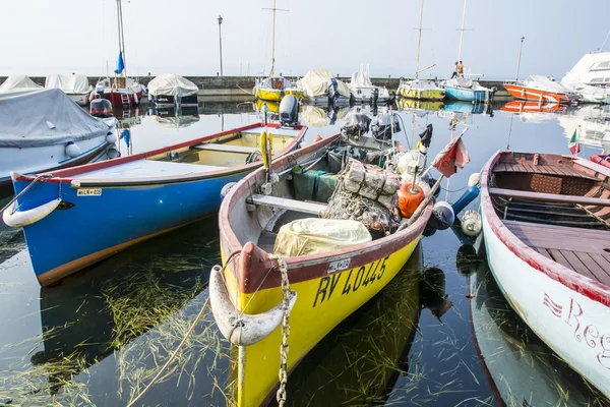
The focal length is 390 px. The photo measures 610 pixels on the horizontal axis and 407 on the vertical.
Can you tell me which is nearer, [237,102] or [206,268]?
[206,268]

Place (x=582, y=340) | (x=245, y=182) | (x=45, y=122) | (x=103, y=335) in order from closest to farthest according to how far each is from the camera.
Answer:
(x=582, y=340) < (x=103, y=335) < (x=245, y=182) < (x=45, y=122)

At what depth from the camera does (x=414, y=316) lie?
5.32 metres

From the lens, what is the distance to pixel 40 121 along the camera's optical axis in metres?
10.7

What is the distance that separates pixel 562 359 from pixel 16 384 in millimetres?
5752

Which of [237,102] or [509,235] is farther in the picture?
[237,102]

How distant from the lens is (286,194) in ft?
24.3

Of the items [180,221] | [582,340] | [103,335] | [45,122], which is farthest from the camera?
[45,122]

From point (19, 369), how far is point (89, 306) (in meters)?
1.16

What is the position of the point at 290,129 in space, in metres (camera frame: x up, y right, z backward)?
(2.38, -0.48, -12.51)

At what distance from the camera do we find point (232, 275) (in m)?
3.28

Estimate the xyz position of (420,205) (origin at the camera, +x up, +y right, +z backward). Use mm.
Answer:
(-23, 1721, -5781)

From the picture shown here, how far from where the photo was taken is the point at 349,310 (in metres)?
4.46

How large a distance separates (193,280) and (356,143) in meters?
6.03

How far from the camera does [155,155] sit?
8.20 meters

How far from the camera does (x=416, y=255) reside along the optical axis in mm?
7141

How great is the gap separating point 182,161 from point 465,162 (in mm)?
6082

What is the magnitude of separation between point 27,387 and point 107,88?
30.4 meters

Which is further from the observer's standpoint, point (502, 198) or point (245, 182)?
point (502, 198)

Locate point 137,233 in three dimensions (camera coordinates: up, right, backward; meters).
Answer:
(-0.50, -2.79, -6.46)

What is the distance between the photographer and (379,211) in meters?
5.67

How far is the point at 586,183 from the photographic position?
8.13 m

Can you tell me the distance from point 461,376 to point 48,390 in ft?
14.1
